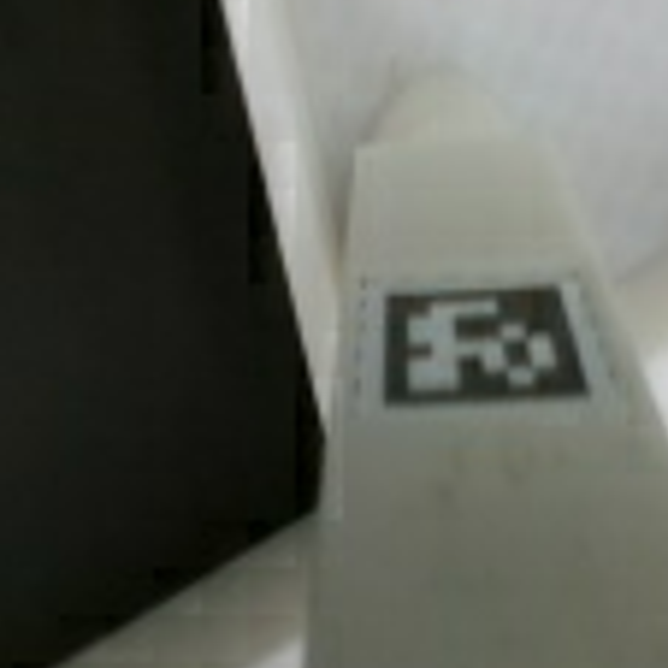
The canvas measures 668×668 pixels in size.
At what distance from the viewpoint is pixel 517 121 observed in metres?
0.176

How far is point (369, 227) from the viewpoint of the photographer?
0.122 metres

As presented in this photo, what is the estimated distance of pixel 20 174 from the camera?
0.181 m

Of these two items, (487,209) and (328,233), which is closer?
(487,209)

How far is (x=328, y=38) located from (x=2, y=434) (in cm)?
7.7

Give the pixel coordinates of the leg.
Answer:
(499,487)

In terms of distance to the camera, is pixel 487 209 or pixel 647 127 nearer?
pixel 487 209

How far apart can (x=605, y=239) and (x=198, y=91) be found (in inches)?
3.14

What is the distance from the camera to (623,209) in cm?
17.8

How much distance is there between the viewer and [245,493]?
19.2 cm

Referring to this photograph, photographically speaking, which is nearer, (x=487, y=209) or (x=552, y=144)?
(x=487, y=209)

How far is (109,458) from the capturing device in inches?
7.51

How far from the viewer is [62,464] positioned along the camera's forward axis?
0.627 ft

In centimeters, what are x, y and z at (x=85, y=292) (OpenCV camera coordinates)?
(-4.7, -0.4, 18.5)

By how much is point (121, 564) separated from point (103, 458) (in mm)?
13

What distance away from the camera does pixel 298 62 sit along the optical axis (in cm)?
17.3

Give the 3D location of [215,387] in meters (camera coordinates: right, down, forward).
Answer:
(-0.023, 0.006, 0.188)

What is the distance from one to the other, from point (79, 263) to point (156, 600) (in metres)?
0.041
